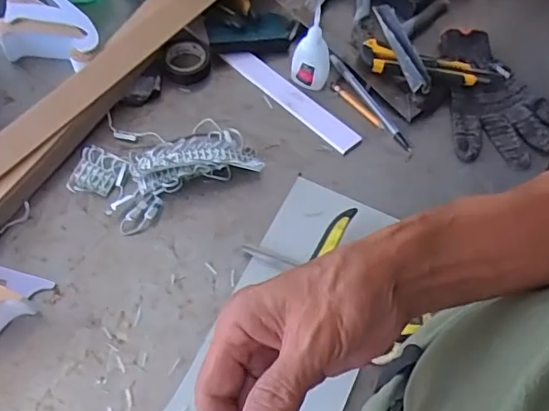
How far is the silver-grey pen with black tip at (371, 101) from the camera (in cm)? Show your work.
Opposite edges: (329, 54), (411, 152)
True size parallel to the image plane ≈ 14.9 cm
Apparent size = √((411 − 329)² + (152 − 54)²) = 128 px
Focal length ≈ 560 px
Distance = focal length × true size ÷ apparent size = 560 × 14.9 ÷ 128 = 65.2 cm
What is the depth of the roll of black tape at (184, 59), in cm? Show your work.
Opposite edges: (163, 62), (210, 62)
True size parallel to the image plane ≈ 5.7 cm
Apparent size = 210 − 163 = 47 px
Distance = focal length × true size ÷ apparent size = 560 × 5.7 ÷ 47 = 67.9 cm
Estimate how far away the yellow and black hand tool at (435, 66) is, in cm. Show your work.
Opposite edges: (361, 46), (509, 77)
True size parallel to the image plane ≈ 18.1 cm
Apparent size = √((509 − 361)² + (77 − 46)²) = 151 px
Distance = focal length × true size ÷ apparent size = 560 × 18.1 ÷ 151 = 67.1 cm
